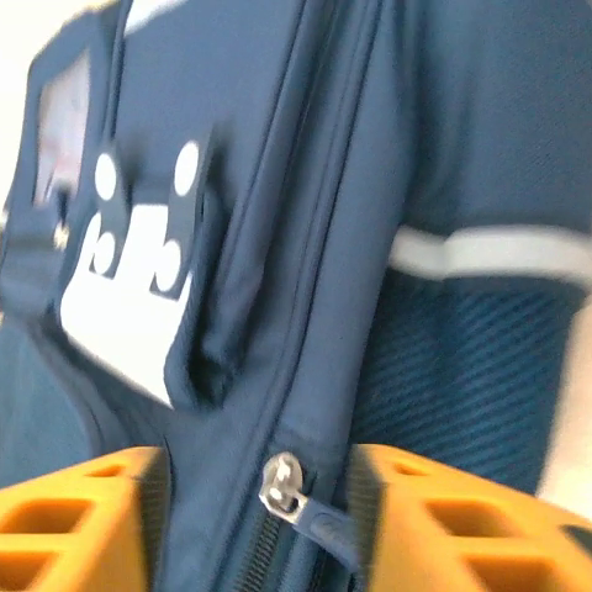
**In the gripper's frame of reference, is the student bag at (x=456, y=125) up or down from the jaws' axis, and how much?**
up 5.3 centimetres

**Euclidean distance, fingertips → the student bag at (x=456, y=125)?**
10.8 centimetres

